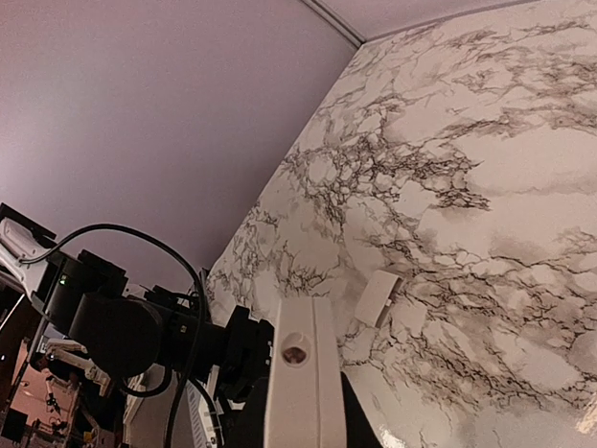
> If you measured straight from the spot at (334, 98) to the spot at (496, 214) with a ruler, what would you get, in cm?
51.7
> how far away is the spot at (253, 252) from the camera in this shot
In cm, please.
62.5
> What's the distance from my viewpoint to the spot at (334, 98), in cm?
68.5
